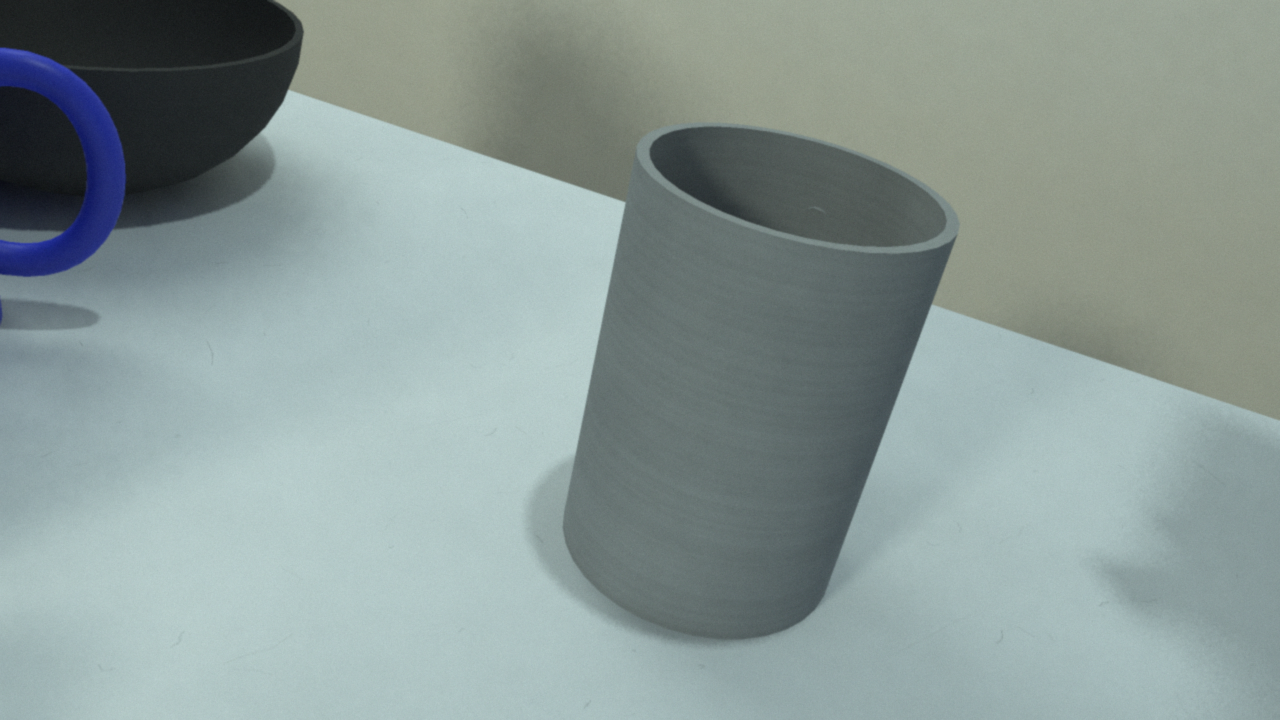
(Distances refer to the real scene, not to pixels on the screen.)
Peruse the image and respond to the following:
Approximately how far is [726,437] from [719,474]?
1.0 cm

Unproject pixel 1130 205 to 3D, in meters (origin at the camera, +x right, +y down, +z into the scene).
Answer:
(0.304, -0.096, 0.656)

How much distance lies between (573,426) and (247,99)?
0.588ft

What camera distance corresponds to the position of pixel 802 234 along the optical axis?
287 mm

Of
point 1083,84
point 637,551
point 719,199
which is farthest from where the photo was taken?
point 1083,84

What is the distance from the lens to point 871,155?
0.702 meters

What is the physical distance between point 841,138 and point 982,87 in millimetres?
94

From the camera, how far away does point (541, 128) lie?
2.572ft

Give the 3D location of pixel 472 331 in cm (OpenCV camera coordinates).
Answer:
(-5.9, -1.0, 37.5)

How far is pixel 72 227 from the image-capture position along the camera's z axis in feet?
1.019

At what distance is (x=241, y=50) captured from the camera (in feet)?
1.545

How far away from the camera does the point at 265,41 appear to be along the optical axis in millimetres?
462

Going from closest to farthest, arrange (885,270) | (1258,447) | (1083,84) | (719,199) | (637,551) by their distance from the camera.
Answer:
1. (885,270)
2. (637,551)
3. (719,199)
4. (1258,447)
5. (1083,84)

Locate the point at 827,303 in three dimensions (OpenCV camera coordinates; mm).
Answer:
(39, -12, 219)

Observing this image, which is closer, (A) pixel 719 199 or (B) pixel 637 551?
(B) pixel 637 551

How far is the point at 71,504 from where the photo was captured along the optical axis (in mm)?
262

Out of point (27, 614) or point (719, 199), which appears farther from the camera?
point (719, 199)

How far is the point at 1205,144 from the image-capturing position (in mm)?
627

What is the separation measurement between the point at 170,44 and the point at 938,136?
45.3cm

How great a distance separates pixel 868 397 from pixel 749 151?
0.078 m

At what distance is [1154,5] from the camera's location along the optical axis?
1.996 ft

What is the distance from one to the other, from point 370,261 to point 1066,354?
11.56 inches

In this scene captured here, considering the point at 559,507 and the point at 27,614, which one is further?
the point at 559,507
